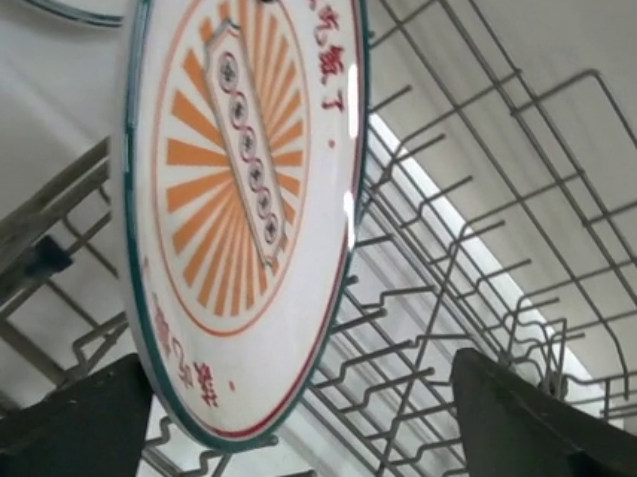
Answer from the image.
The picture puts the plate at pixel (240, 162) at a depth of 198 mm.
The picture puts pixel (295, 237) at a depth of 240 mm.
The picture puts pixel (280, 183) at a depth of 228 mm.
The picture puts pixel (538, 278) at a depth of 680 mm.
